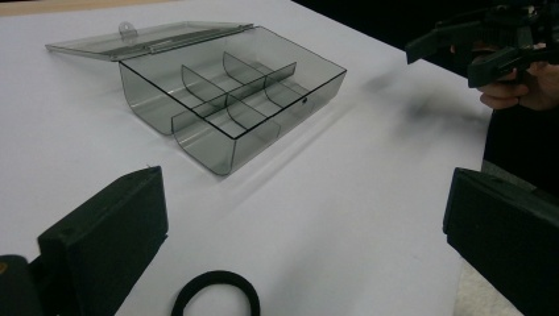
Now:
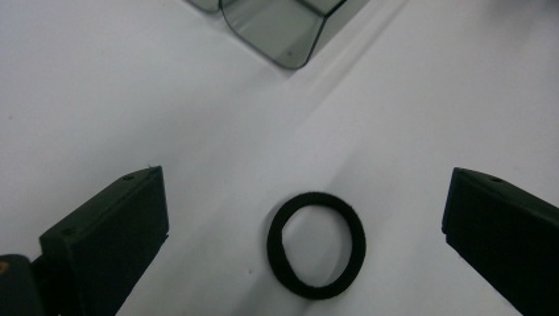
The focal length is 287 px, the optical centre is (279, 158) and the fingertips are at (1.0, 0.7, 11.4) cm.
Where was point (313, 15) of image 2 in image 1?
[228, 138]
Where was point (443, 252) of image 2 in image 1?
out of view
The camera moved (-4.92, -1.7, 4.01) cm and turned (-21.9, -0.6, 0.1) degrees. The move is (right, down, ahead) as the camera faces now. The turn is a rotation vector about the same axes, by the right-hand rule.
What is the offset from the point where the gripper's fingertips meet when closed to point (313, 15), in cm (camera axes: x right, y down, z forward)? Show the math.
Same point in image 1: (228, 138)
Lens distortion: small
Corrected for the turn = (228, 138) rotated by (21.9, 0.6, -0.1) degrees = (226, 19)
Shift in x = 226 - 313 = -87 px
Pixels from centre = 226 - 279 = -53 px
Depth = (focal length × move right - pixels from centre × move ahead) / shift = (287 × (-4.92) - (-53) × 4.01) / (-87) = (-1412.04 - (-212.53)) / (-87) = -1199.51 / (-87) = 13.8 cm
Right of the camera = (x - centre x) × depth / focal length = (313 - 279) × 13.8 / 287 = 1.6 cm
Down from the camera = (y - centre y) × depth / focal length = (15 - 158) × 13.8 / 287 = -6.9 cm
Offset = (right, down, depth) - fingertips = (1.6, -6.9, 13.8) - (1.0, 0.7, 11.4) = (0.6, -7.6, 2.4) cm
If I closed now, would that point be between the fingertips? no
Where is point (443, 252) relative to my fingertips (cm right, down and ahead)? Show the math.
Same point in image 1: out of view, so can't triangulate
Depth by eye ≈ 14.9 cm
Right of the camera = (x - centre x) × depth / focal length = (443 - 279) × 14.9 / 287 = 8.5 cm
Down from the camera = (y - centre y) × depth / focal length = (252 - 158) × 14.9 / 287 = 4.9 cm
Offset = (right, down, depth) - fingertips = (8.5, 4.9, 14.9) - (1.0, 0.7, 11.4) = (7.5, 4.2, 3.5) cm
If I closed now, would that point be between the fingertips? no
